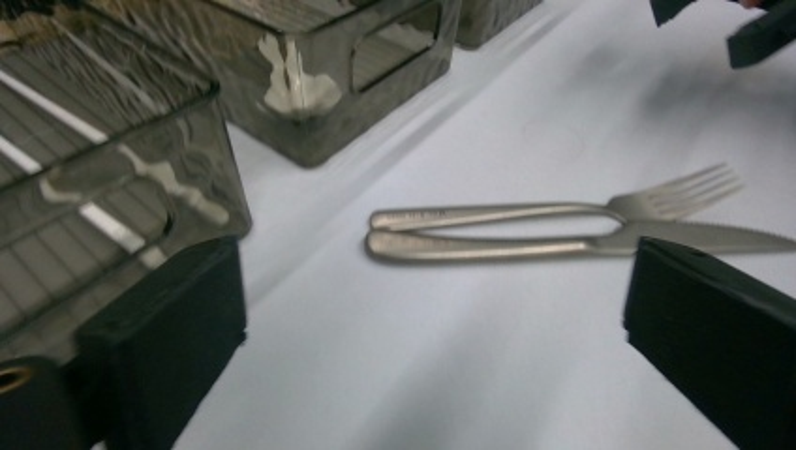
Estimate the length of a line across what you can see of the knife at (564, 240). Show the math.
Physical span ≈ 21.7 cm
Endpoints: (366, 246), (774, 234)
Span in the image = √((774 - 366)² + (246 - 234)²) = 408 px
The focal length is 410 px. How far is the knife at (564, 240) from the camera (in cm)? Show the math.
Distance from the camera = focal length · physical span / span in the image = 410 · 21.7 / 408 = 21.8 cm
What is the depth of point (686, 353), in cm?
7.5
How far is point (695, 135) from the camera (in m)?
0.276
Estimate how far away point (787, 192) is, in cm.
24.6
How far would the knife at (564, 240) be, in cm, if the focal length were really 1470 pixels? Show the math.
Distance from the camera = focal length · physical span / span in the image = 1470 · 21.7 / 408 = 78.2 cm
